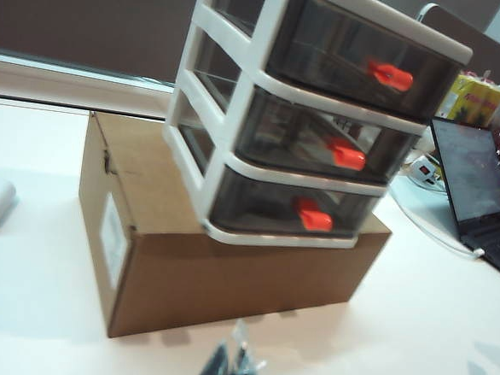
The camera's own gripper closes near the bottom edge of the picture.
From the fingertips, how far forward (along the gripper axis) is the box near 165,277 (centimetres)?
13.4

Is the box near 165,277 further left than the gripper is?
Yes.

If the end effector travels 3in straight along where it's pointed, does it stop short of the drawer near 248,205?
Yes.

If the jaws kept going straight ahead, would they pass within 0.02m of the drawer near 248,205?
No.

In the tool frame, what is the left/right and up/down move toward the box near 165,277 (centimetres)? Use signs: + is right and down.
(-6.0, 8.4)

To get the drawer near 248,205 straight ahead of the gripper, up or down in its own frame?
down

